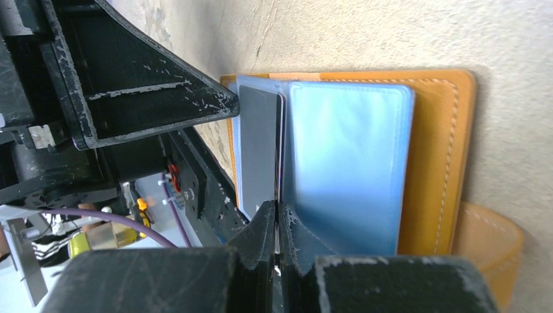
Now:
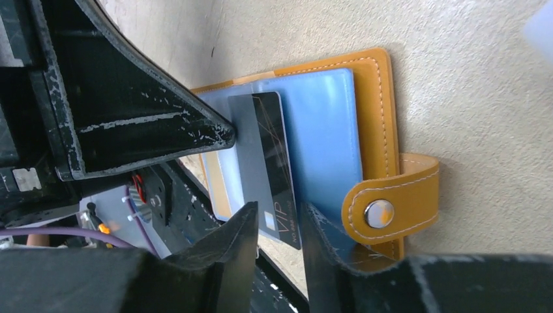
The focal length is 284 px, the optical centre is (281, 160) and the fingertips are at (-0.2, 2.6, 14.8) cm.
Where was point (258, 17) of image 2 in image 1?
[318, 17]
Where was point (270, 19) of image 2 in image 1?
[333, 22]
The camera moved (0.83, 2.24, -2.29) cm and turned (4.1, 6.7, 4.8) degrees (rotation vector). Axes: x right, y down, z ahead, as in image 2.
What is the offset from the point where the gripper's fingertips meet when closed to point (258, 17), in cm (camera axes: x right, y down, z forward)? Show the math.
In image 1: (318, 17)
Lens distortion: small
With the camera's turn undone = (318, 17) rotated by (-4.1, -6.7, -4.8) degrees = (273, 41)
Shift in y = 41 - 17 = 24 px
Pixels from centre = 41 - 160 = -119 px
Depth = (focal length × move down - pixels from centre × move ahead) / shift = (284 × 2.24 - (-119) × (-2.29)) / 24 = (636.16 - 272.51) / 24 = 363.65 / 24 = 15.2 cm
Right of the camera = (x - centre x) × depth / focal length = (258 - 281) × 15.2 / 284 = -1.2 cm
Down from the camera = (y - centre y) × depth / focal length = (17 - 160) × 15.2 / 284 = -7.7 cm
Offset = (right, down, depth) - fingertips = (-1.2, -7.7, 15.2) - (-0.2, 2.6, 14.8) = (-1.0, -10.3, 0.4) cm
Would the fingertips close on that exact spot? no
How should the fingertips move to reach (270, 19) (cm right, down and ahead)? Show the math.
In image 1: (333, 22)
Lens distortion: small
With the camera's turn undone = (333, 22) rotated by (-4.1, -6.7, -4.8) degrees = (288, 45)
Shift in y = 45 - 19 = 26 px
Pixels from centre = 45 - 160 = -115 px
Depth = (focal length × move down - pixels from centre × move ahead) / shift = (284 × 2.24 - (-115) × (-2.29)) / 26 = (636.16 - 263.35) / 26 = 372.81 / 26 = 14.3 cm
Right of the camera = (x - centre x) × depth / focal length = (270 - 281) × 14.3 / 284 = -0.6 cm
Down from the camera = (y - centre y) × depth / focal length = (19 - 160) × 14.3 / 284 = -7.1 cm
Offset = (right, down, depth) - fingertips = (-0.6, -7.1, 14.3) - (-0.2, 2.6, 14.8) = (-0.4, -9.7, -0.5) cm
Would the fingertips close on that exact spot? no
